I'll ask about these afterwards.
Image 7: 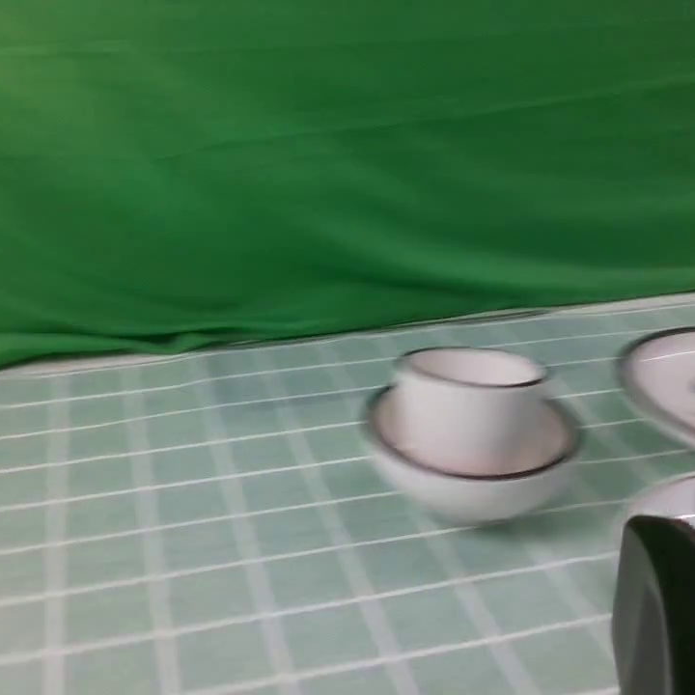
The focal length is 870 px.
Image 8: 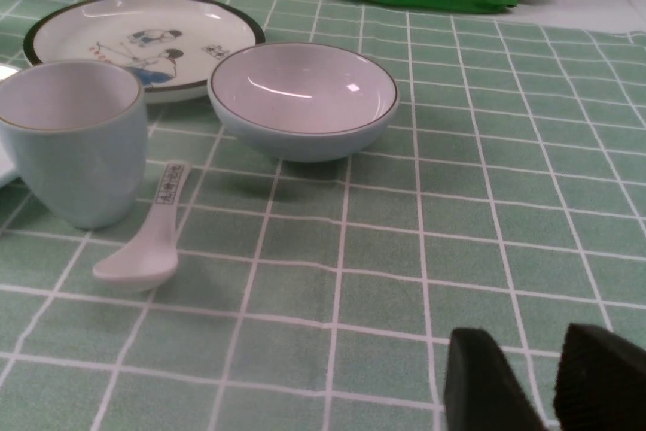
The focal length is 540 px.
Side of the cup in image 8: left.
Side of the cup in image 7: right.
